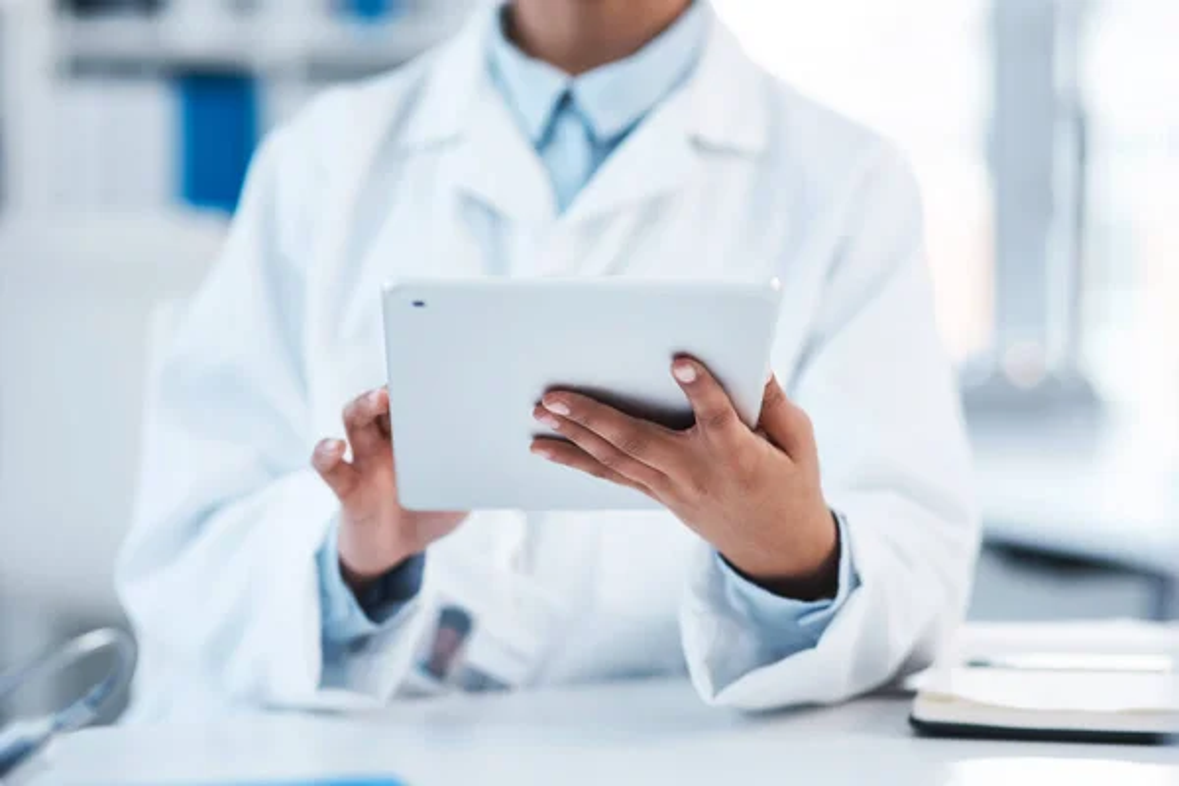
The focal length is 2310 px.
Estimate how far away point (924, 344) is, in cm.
175.5
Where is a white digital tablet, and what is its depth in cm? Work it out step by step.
Location: (539, 354)
Endpoints: (393, 417), (775, 319)
Apparent size = √((775 - 393)² + (417 - 319)²) = 394 px
Physical size ≈ 24.0 cm
Depth = focal length × physical size / apparent size = 2310 × 24.0 / 394 = 140.7 cm
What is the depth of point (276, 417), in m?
1.80
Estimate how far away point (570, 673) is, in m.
1.74
